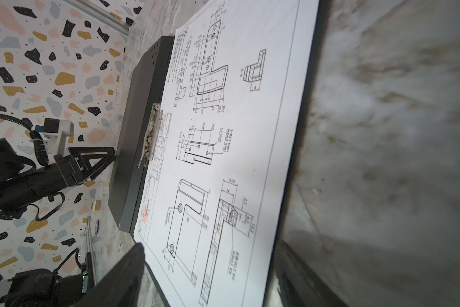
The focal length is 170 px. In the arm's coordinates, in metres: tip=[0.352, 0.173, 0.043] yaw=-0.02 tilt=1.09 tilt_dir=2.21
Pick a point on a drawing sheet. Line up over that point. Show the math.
Drawing sheet: at (206, 226)
Where the gripper would land: (243, 243)
Offset right in the picture ≈ -0.038 m
Offset up in the picture ≈ 0.008 m
Picture right, in the arm's axes = (cos(yaw), sin(yaw)) = (cos(-0.02), sin(-0.02)) = (1.000, -0.020)
Picture up, in the arm's axes = (-sin(yaw), cos(yaw)) = (0.020, 1.000)
Move = offset right × picture right + offset up × picture up = -0.038 × (1.000, -0.020) + 0.008 × (0.020, 1.000) = (-0.038, 0.009) m
Target = tip + move = (0.352, 0.173) + (-0.038, 0.009) = (0.314, 0.182) m
Distance to move = √((-0.038)² + 0.009²) = 0.039 m
Lined up before moving (within 0.02 m)? 0.039 ≥ 0.02, so no
